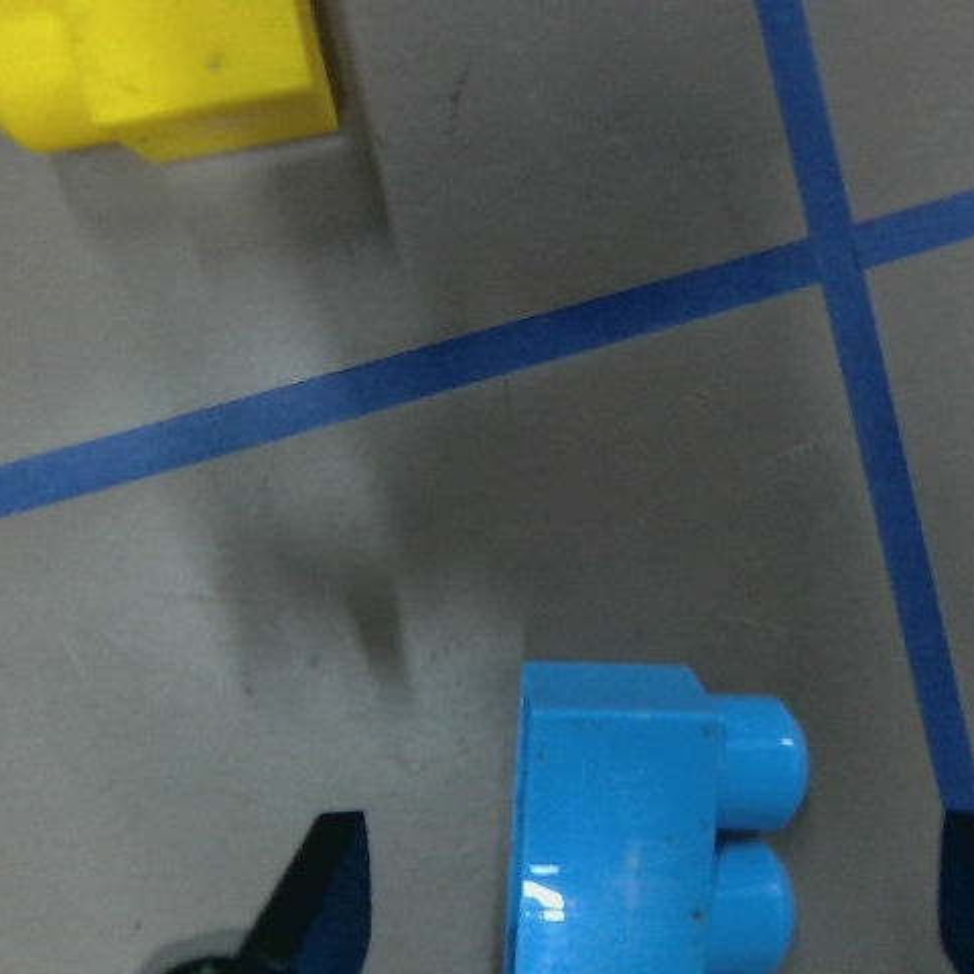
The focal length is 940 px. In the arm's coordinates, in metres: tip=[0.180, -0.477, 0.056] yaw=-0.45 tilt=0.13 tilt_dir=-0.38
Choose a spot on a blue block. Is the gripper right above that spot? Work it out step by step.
Blue block: at (638, 766)
Going straight down, the gripper lands at: (641, 782)
Gap right in the picture ≈ -0.001 m
Gap up in the picture ≈ 0.004 m
Picture right, in the arm's axes = (cos(yaw), sin(yaw)) = (cos(-0.45), sin(-0.45)) = (0.900, -0.435)
Picture up, in the arm's axes = (-sin(yaw), cos(yaw)) = (0.435, 0.900)
Move = gap right * picture right + gap up * picture up = -0.001 * (0.900, -0.435) + 0.004 * (0.435, 0.900) = (0.001, 0.004) m
New position = tip + move = (0.180, -0.477) + (0.001, 0.004) = (0.181, -0.473) m
Distance to move = sqrt(0.001^2 + 0.004^2) = 0.004 m
Lined up (within 0.02 m)? 0.004 < 0.02, so yes
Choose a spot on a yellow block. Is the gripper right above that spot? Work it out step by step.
Yellow block: at (173, 80)
Going straight down, the gripper lands at: (641, 782)
Gap right in the picture ≈ -0.077 m
Gap up in the picture ≈ 0.127 m
Picture right, in the arm's axes = (cos(yaw), sin(yaw)) = (cos(-0.45), sin(-0.45)) = (0.900, -0.435)
Picture up, in the arm's axes = (-sin(yaw), cos(yaw)) = (0.435, 0.900)
Move = gap right * picture right + gap up * picture up = -0.077 * (0.900, -0.435) + 0.127 * (0.435, 0.900) = (-0.014, 0.148) m
New position = tip + move = (0.180, -0.477) + (-0.014, 0.148) = (0.166, -0.329) m
Distance to move = sqrt((-0.014)^2 + 0.148^2) = 0.149 m
Lined up (within 0.02 m)? 0.149 >= 0.02, so no
